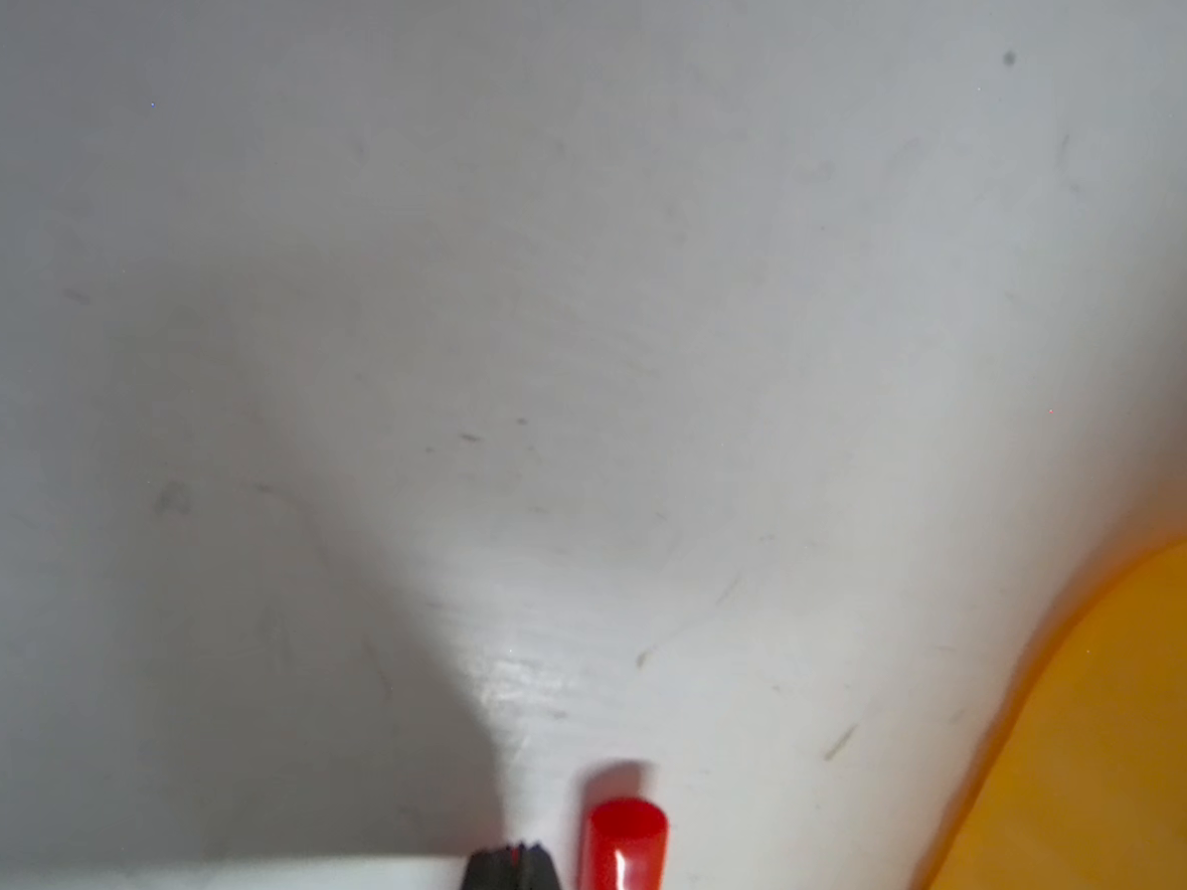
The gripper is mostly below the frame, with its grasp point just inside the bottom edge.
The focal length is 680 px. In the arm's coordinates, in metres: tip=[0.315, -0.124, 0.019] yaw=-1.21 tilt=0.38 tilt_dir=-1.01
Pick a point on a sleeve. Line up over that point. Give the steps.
Sleeve: pixel (624, 880)
Spot straight below the gripper: (496, 836)
Error right in the image ≈ 0.017 m
Error up in the image ≈ -0.008 m
Image right, in the arm's axes = (cos(yaw), sin(yaw)) = (cos(-1.21), sin(-1.21)) = (0.353, -0.936)
Image up, in the arm's axes = (-sin(yaw), cos(yaw)) = (0.936, 0.353)
Move = error right × image right + error up × image up = 0.017 × (0.353, -0.936) + (-0.008) × (0.936, 0.353) = (-0.001, -0.019) m
Target = tip + move = (0.315, -0.124) + (-0.001, -0.019) = (0.314, -0.143) m
Length of the move = √((-0.001)² + (-0.019)²) = 0.019 m
Lined up before moving (within 0.02 m)? 0.019 < 0.02, so yes
